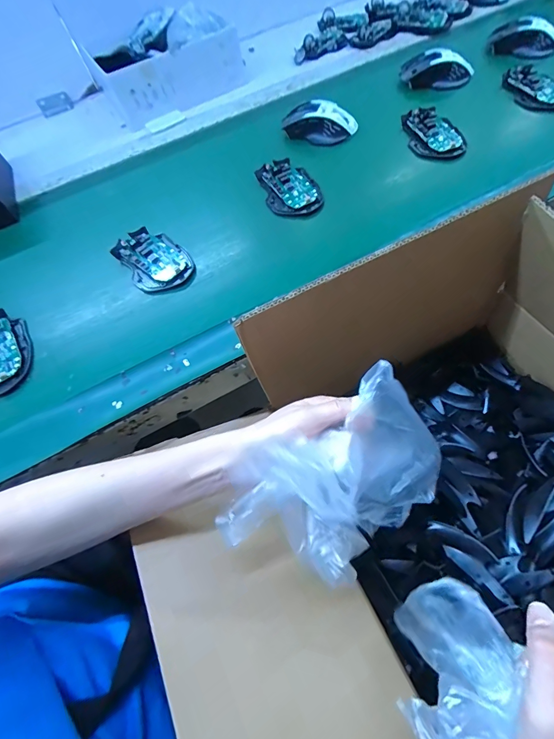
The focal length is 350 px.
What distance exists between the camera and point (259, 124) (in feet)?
1.880

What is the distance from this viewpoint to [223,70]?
0.591 metres

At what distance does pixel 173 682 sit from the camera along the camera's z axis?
284 mm

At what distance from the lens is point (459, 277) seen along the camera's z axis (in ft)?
1.406

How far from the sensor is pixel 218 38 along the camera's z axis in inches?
21.44

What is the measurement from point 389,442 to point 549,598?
26.1 centimetres

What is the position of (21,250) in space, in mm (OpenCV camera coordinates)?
(-368, -175, 522)

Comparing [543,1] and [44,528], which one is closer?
[44,528]

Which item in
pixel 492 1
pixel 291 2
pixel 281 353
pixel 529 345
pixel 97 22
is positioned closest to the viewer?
pixel 281 353

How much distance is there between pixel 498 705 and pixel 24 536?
0.326 meters

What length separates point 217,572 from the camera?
33.0cm

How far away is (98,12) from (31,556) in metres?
0.744

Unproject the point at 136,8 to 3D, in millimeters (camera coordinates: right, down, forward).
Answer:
(-228, -595, 551)

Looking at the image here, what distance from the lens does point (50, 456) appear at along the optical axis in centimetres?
35.5

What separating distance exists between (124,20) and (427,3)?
573 millimetres

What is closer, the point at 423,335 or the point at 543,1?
the point at 423,335

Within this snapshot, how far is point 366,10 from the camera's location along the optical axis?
670 mm

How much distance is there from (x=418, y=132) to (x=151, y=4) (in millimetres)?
505

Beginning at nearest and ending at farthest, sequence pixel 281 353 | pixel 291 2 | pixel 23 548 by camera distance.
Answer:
pixel 23 548 → pixel 281 353 → pixel 291 2

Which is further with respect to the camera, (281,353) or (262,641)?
(281,353)

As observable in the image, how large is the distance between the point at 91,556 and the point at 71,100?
873 millimetres

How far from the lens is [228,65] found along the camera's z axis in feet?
1.933

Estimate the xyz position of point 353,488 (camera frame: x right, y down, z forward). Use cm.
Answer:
(5.9, 8.8, 27.3)
